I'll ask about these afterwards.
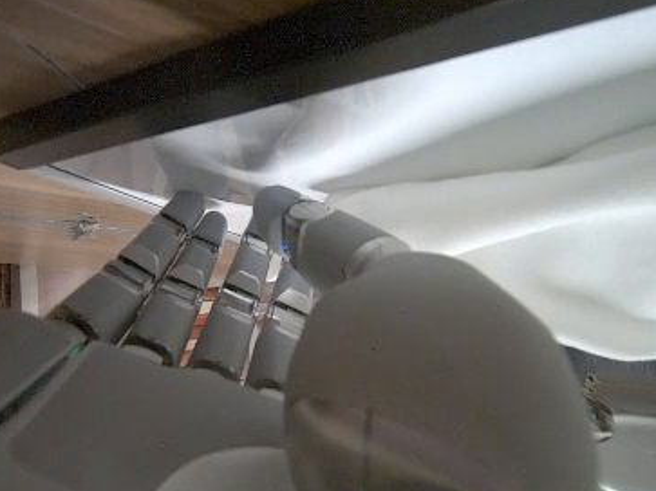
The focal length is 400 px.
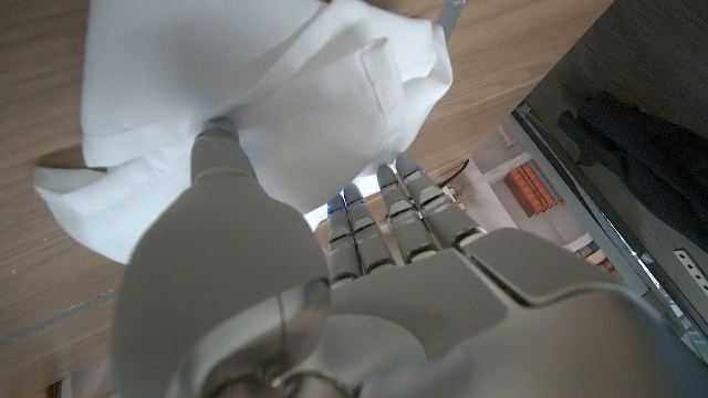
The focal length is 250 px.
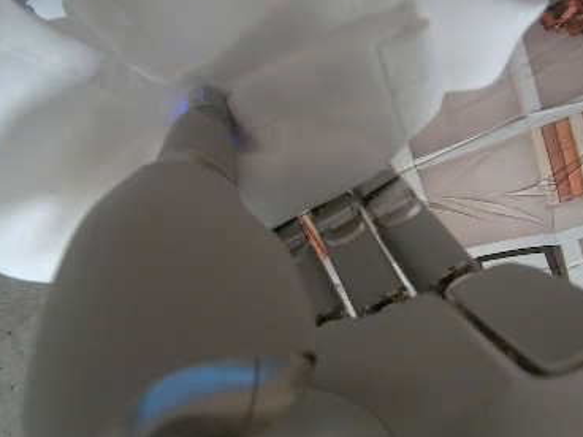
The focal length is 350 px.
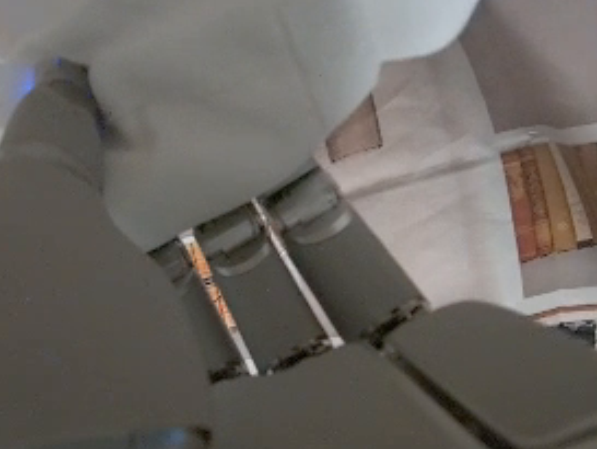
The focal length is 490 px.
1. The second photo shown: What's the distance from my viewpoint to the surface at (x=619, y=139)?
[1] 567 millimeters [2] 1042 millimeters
[2] 1042 millimeters
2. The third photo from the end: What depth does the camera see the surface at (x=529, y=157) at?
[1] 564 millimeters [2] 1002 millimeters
[1] 564 millimeters
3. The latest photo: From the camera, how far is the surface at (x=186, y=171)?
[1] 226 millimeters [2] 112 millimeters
[2] 112 millimeters
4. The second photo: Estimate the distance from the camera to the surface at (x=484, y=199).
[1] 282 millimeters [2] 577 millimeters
[2] 577 millimeters
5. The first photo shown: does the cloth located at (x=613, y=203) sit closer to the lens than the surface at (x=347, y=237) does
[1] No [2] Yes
[1] No
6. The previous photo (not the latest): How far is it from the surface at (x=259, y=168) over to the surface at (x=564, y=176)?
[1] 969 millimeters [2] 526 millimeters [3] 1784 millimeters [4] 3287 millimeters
[2] 526 millimeters
